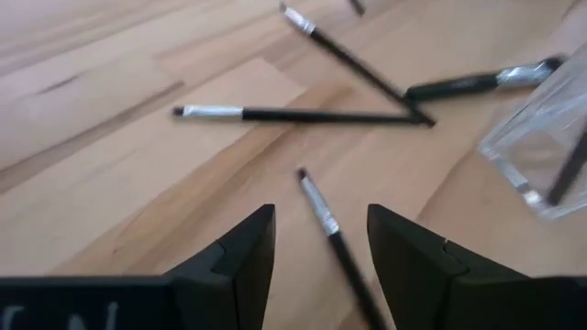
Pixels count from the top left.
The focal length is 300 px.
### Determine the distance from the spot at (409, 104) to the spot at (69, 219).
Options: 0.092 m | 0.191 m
0.191 m

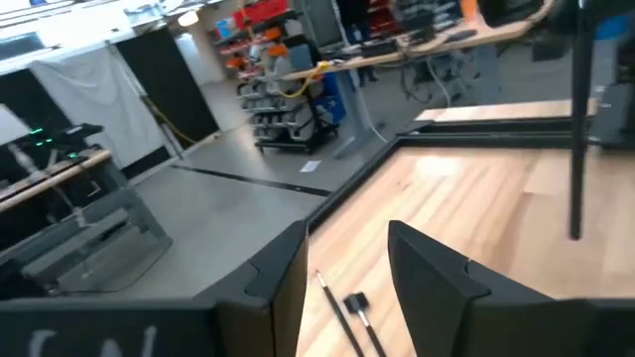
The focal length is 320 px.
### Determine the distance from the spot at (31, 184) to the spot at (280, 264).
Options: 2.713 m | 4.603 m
2.713 m

